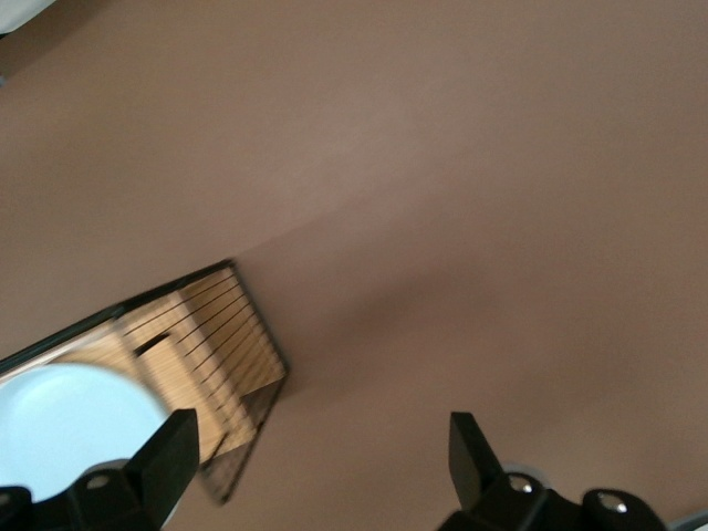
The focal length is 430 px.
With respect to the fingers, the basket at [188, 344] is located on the left.
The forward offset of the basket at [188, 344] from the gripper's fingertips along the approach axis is 218 millimeters.
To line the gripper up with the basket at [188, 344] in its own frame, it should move 138 millimeters to the left and 35 millimeters down.
